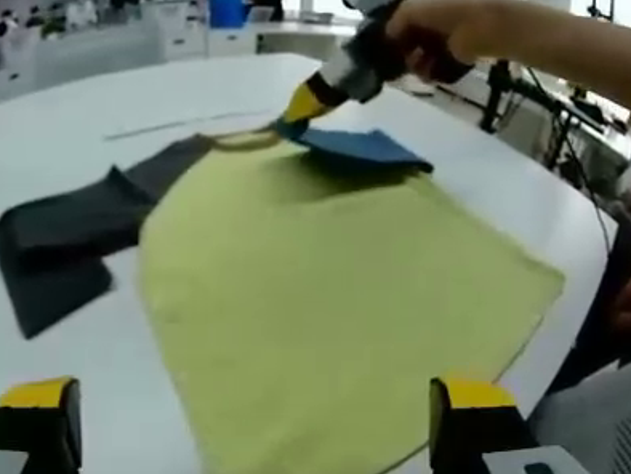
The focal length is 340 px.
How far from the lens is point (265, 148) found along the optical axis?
0.428 metres

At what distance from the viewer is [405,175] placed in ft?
1.383

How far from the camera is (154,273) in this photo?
9.50 inches

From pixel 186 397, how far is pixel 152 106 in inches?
22.26

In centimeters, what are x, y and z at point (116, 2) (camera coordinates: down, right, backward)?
(-403.1, -311.8, -397.6)

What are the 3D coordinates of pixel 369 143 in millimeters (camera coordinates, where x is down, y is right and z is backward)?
(-134, 80, -477)

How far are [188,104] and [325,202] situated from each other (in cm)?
39.8

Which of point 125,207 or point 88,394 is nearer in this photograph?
point 88,394

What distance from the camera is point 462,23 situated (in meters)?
0.205

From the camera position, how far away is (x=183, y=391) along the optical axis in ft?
0.570

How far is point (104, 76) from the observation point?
80.4cm

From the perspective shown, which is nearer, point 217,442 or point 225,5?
point 217,442

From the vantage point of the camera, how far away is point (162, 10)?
175.8 centimetres

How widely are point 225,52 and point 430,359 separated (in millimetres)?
2508

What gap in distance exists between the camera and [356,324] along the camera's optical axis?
0.764ft

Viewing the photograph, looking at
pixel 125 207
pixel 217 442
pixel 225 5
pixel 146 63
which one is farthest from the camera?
pixel 225 5

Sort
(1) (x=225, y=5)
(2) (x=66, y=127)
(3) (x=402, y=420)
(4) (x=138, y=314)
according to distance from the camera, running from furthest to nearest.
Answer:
1. (1) (x=225, y=5)
2. (2) (x=66, y=127)
3. (4) (x=138, y=314)
4. (3) (x=402, y=420)

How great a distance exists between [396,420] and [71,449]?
17.3 cm

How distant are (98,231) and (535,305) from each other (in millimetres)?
405

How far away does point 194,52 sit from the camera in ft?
6.683

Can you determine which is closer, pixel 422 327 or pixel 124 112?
pixel 422 327

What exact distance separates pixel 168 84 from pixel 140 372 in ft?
2.421

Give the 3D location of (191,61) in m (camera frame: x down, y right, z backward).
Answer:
(-0.581, -0.384, -0.957)
